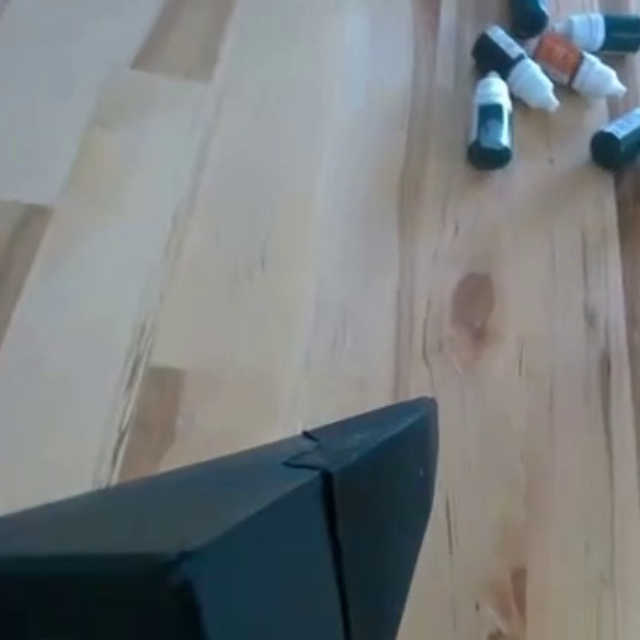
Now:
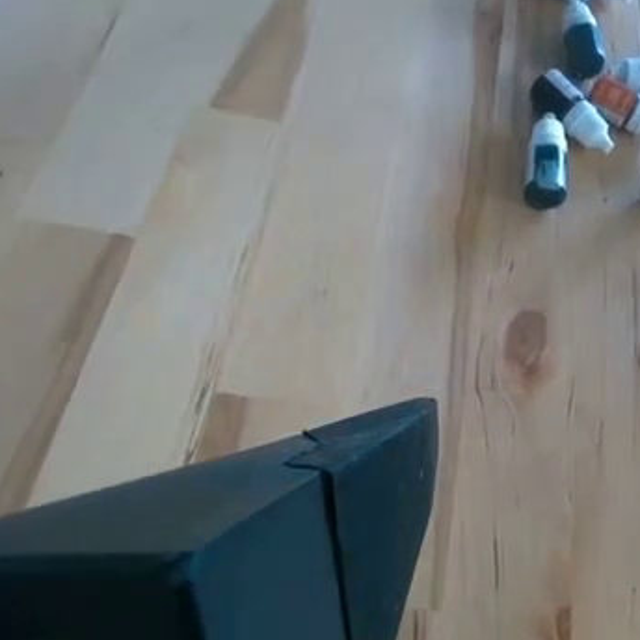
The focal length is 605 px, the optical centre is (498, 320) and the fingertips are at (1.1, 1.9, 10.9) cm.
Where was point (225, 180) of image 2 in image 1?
[151, 145]
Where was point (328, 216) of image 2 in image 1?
[264, 180]
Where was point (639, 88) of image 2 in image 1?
[584, 46]
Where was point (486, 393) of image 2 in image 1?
[434, 358]
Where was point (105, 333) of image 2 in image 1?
[24, 308]
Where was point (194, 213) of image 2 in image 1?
[118, 180]
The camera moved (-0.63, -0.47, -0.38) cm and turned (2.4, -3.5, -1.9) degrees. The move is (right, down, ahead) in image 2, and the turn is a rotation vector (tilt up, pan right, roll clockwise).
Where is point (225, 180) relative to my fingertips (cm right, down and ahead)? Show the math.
In image 1: (151, 145)
Lens distortion: small, but the point shifts too little to triangulate reliably
Estimated depth: about 24.8 cm
Right of the camera = (x - centre x) * depth / focal length = (225 - 498) * 24.8 / 605 = -11.2 cm
Down from the camera = (y - centre y) * depth / focal length = (180 - 320) * 24.8 / 605 = -5.7 cm
From the fingertips = (right, down, depth) - fingertips = (-11.2, -5.7, 24.8) - (1.1, 1.9, 10.9) = (-12.3, -7.6, 13.9) cm
Between the fingers? no
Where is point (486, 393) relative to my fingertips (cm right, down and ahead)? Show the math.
In image 1: (434, 358)
Lens distortion: small
With the camera's turn undone = (434, 358) rotated by (-2.4, 3.5, 1.9) degrees = (469, 382)
Shift in x = 469 - 486 = -17 px
Pixels from centre = 469 - 498 = -29 px
Depth = (focal length * move right - pixels from centre * move ahead) / shift = (605 * (-0.63) - (-29) * (-0.38)) / (-17) = (-381.15 - 11.02) / (-17) = -392.17 / (-17) = 23.1 cm
Right of the camera = (x - centre x) * depth / focal length = (486 - 498) * 23.1 / 605 = -0.5 cm
Down from the camera = (y - centre y) * depth / focal length = (393 - 320) * 23.1 / 605 = 2.8 cm
From the fingertips = (right, down, depth) - fingertips = (-0.5, 2.8, 23.1) - (1.1, 1.9, 10.9) = (-1.6, 0.9, 12.2) cm
Between the fingers? no
